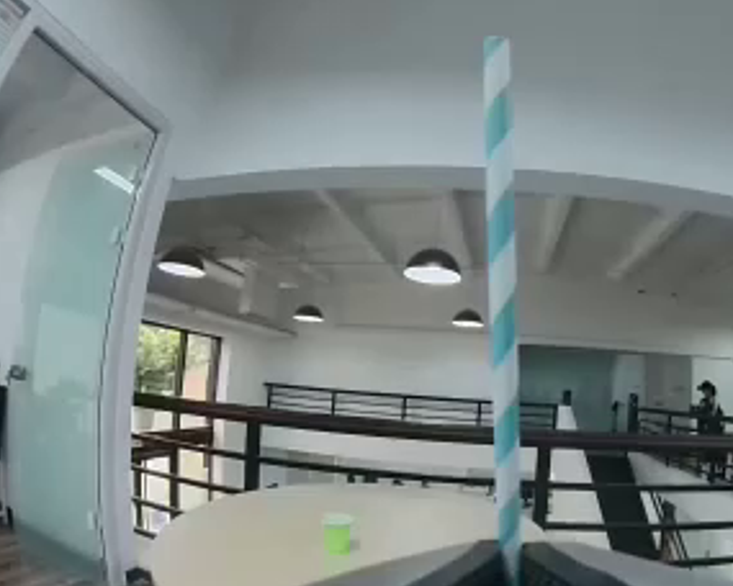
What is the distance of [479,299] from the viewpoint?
724.6cm

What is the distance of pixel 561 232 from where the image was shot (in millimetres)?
5466

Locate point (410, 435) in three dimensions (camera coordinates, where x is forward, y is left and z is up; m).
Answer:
(1.607, -0.165, -0.609)

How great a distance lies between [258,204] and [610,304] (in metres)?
6.17

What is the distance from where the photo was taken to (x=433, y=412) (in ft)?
23.48

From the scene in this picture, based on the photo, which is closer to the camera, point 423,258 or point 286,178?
point 286,178

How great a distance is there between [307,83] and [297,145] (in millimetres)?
416

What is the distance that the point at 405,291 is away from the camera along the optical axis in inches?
305.49

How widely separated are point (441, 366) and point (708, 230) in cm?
517.6

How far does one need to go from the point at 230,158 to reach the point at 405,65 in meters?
1.03

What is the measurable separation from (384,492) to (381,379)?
637.2 cm

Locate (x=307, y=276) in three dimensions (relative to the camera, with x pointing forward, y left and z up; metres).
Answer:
(7.787, 1.118, 0.320)

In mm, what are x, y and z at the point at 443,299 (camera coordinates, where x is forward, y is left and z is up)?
(7480, -1457, -106)

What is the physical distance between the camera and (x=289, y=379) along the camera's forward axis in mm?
8241

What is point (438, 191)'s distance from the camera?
4.87 m

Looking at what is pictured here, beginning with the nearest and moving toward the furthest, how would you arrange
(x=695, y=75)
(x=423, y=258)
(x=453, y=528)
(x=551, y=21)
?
(x=453, y=528) < (x=695, y=75) < (x=551, y=21) < (x=423, y=258)

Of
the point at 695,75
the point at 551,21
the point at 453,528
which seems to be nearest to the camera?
the point at 453,528

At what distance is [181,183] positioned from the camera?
2.30 meters

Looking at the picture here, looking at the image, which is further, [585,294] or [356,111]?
[585,294]

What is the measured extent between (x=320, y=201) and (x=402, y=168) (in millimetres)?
3637

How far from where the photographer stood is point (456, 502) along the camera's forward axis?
1.18 meters

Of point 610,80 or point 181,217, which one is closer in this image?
point 610,80

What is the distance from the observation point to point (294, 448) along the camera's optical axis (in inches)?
304.29
